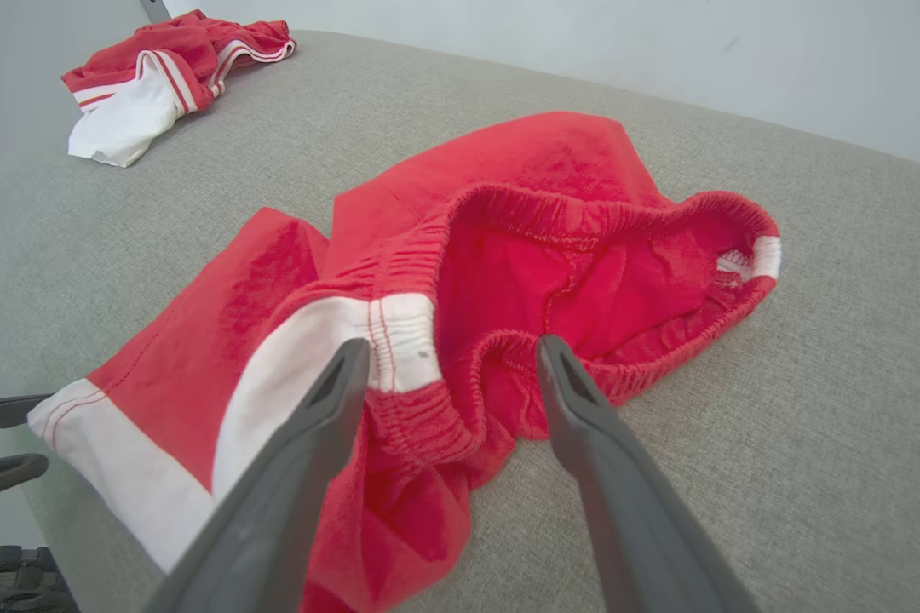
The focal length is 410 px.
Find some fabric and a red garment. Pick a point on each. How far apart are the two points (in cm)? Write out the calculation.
Fabric: at (825, 432), depth ~ 15.1 cm
Red garment: at (196, 45), depth ~ 36.2 cm
Difference in the image plane ~ 48.7 cm
Depth difference = 36.2 - 15.1 = 21.1 cm
Distance = sqrt(difference in the image plane**2 + depth difference**2) = sqrt(48.7**2 + 21.1**2) = 53.1 cm
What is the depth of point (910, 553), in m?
0.127
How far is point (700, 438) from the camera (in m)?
0.155
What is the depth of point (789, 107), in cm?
41.4
